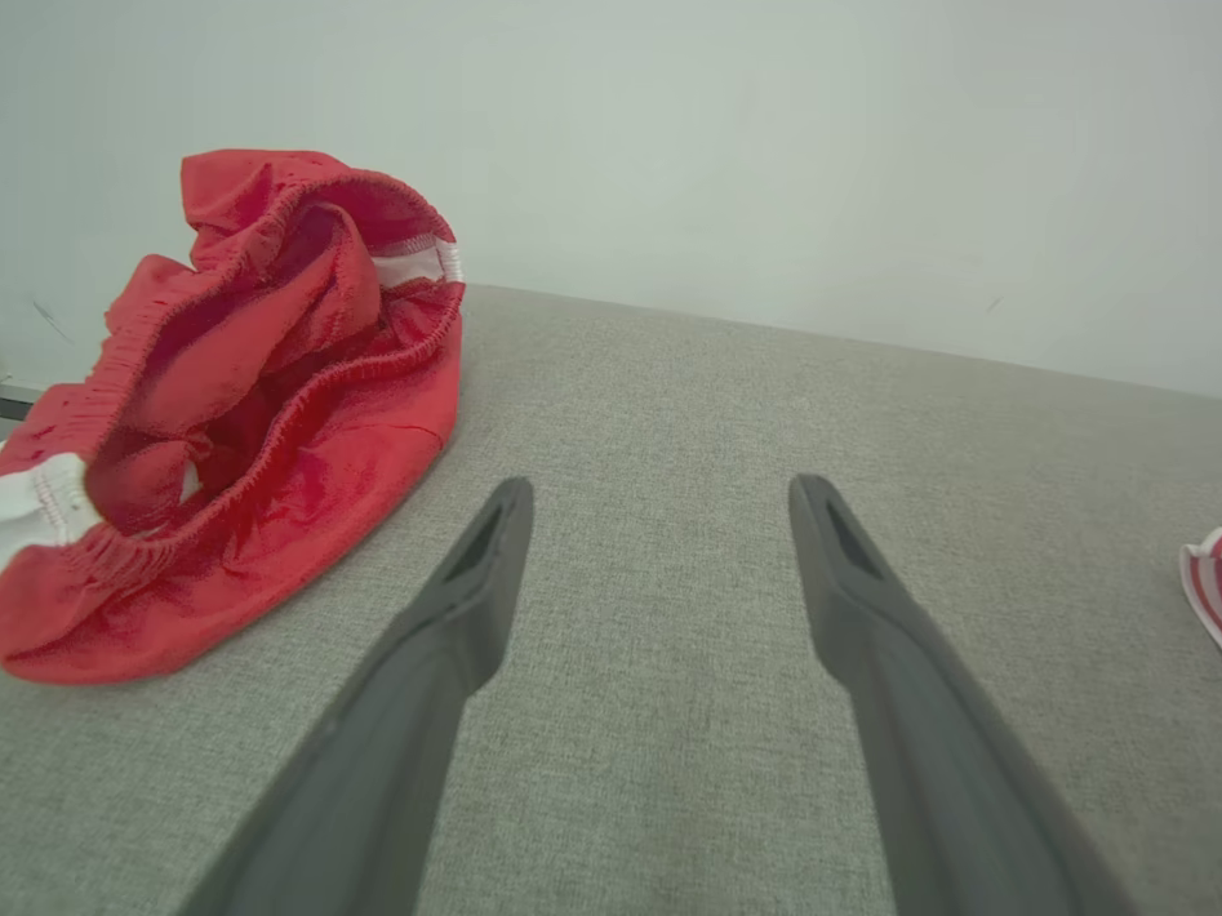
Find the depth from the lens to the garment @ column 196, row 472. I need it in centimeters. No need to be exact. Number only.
21
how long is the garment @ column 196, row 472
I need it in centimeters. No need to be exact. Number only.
20
